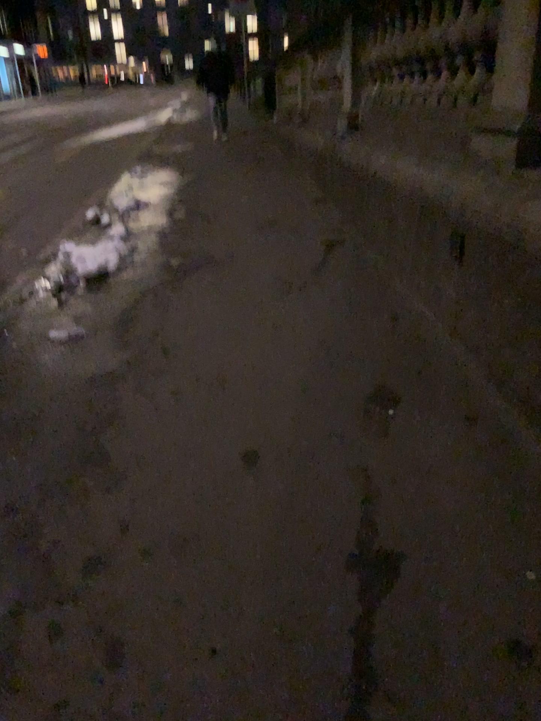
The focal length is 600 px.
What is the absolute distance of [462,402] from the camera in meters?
2.38

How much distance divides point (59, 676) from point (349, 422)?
129cm

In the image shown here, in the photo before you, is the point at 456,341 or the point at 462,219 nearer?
the point at 462,219

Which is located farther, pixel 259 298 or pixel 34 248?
pixel 34 248

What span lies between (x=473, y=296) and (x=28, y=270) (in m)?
2.99

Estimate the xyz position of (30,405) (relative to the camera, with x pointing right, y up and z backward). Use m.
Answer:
(-1.04, -0.23, -2.60)

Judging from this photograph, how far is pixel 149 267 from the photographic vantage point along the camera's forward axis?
3945mm

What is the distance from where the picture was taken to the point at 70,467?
218cm

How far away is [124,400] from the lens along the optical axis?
2568 mm

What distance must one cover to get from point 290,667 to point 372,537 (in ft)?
1.56

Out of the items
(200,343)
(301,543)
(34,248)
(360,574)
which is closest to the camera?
(360,574)

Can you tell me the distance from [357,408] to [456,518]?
2.27 ft

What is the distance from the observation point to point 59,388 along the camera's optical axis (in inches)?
107

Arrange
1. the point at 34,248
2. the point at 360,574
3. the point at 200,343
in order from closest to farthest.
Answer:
the point at 360,574, the point at 200,343, the point at 34,248

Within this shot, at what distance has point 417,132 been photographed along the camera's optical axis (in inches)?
139

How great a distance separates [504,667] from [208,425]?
52.3 inches

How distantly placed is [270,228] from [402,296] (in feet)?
5.30

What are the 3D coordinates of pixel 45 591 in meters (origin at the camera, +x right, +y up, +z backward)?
(-0.62, -0.66, -1.66)

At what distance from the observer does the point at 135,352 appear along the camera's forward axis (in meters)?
2.93

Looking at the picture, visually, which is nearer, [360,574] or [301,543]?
[360,574]

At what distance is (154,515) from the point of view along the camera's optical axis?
1908 millimetres

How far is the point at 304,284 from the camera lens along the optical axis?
145 inches

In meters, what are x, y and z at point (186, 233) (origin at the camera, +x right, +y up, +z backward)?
(-0.64, 0.91, -4.58)
